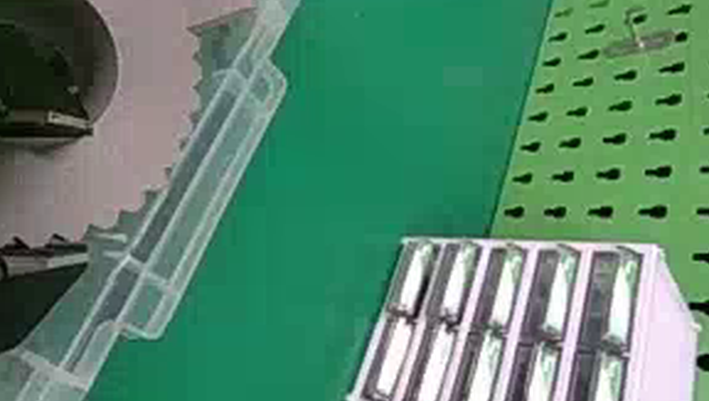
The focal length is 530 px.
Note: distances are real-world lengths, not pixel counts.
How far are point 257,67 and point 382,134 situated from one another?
0.988ft

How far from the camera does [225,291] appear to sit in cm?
38.7

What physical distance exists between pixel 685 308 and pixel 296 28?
39.8 centimetres

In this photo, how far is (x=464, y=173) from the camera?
64.3 centimetres

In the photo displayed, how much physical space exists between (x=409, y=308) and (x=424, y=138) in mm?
195

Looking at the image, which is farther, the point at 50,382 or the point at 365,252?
the point at 365,252

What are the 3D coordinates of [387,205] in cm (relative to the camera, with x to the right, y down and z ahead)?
(3.1, 0.5, 53.3)

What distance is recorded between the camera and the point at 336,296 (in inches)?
18.67

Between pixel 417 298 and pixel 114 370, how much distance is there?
265 mm

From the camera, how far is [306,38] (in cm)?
45.7

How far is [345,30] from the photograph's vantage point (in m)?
0.49

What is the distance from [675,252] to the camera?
1.790 ft

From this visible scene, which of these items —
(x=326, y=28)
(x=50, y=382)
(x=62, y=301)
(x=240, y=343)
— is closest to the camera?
(x=50, y=382)

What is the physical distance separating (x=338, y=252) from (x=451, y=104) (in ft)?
0.82

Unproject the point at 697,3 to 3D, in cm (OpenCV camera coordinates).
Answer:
(42.4, -24.5, 69.3)

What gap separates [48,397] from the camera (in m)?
0.17

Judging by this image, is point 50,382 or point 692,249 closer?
point 50,382

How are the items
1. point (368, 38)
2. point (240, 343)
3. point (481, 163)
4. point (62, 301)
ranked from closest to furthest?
point (62, 301) < point (240, 343) < point (368, 38) < point (481, 163)

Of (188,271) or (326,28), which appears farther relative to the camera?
(326,28)

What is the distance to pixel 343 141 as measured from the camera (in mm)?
488

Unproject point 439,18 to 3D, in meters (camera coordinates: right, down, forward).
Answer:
(0.096, -0.208, 0.614)

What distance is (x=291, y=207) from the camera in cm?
43.9

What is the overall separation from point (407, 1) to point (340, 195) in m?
0.23
